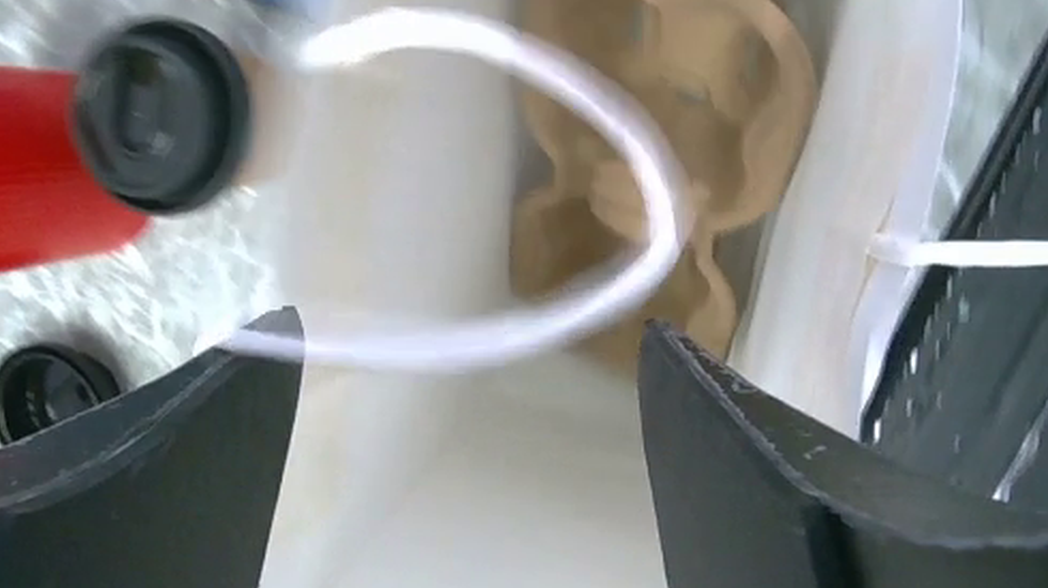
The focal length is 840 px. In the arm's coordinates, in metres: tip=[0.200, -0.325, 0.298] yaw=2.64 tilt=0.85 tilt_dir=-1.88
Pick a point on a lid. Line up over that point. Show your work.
Lid: at (159, 105)
Going straight down, the gripper lands at: (605, 250)
Error right in the picture: about -0.186 m
Error up in the picture: about 0.061 m
Picture right, in the arm's axes = (cos(yaw), sin(yaw)) = (cos(2.64), sin(2.64)) = (-0.877, 0.481)
Picture up, in the arm's axes = (-sin(yaw), cos(yaw)) = (-0.481, -0.877)
Move = error right * picture right + error up * picture up = -0.186 * (-0.877, 0.481) + 0.061 * (-0.481, -0.877) = (0.134, -0.143) m
Target = tip + move = (0.200, -0.325) + (0.134, -0.143) = (0.334, -0.468) m
Distance to move = sqrt(0.134^2 + (-0.143)^2) = 0.196 m
Lined up before moving (within 0.02 m)? 0.196 >= 0.02, so no
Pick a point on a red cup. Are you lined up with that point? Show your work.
Red cup: at (13, 197)
Going straight down, the gripper lands at: (605, 250)
Error right in the picture: about -0.260 m
Error up in the picture: about 0.021 m
Picture right, in the arm's axes = (cos(yaw), sin(yaw)) = (cos(2.64), sin(2.64)) = (-0.877, 0.481)
Picture up, in the arm's axes = (-sin(yaw), cos(yaw)) = (-0.481, -0.877)
Move = error right * picture right + error up * picture up = -0.260 * (-0.877, 0.481) + 0.021 * (-0.481, -0.877) = (0.218, -0.143) m
Target = tip + move = (0.200, -0.325) + (0.218, -0.143) = (0.418, -0.468) m
Distance to move = sqrt(0.218^2 + (-0.143)^2) = 0.261 m
Lined up (within 0.02 m)? 0.261 >= 0.02, so no
